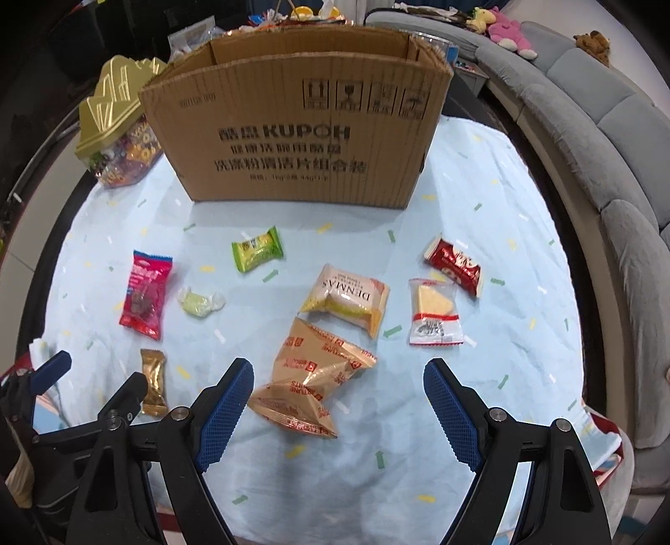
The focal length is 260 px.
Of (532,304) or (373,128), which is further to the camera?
(532,304)

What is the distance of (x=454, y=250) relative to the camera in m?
0.208

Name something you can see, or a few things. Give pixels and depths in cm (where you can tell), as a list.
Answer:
- grey sofa (606,125)
- green packet (257,249): 20.8 cm
- dark red wafer (454,266): 20.5 cm
- cheese wedge packet (433,312): 19.5 cm
- pale green candy (199,302): 19.4 cm
- open cardboard box (297,138): 16.9 cm

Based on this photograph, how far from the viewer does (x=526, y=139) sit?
83.6 centimetres

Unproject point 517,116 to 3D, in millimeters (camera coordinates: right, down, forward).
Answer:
(866, -834, 814)

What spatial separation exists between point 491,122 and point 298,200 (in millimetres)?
419

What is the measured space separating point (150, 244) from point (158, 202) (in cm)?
6.4

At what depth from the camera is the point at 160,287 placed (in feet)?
0.634

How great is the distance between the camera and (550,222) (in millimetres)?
255

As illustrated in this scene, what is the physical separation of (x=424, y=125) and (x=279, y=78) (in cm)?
10.3

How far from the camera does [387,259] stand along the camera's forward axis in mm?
222

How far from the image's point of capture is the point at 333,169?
198 millimetres

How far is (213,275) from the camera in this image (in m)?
0.212

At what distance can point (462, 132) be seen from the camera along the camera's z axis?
0.308 metres

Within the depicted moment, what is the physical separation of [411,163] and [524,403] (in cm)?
23.0

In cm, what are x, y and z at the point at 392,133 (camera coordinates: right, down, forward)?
(3.8, -11.1, 15.8)

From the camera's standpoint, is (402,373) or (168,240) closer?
(402,373)

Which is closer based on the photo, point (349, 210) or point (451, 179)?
point (349, 210)
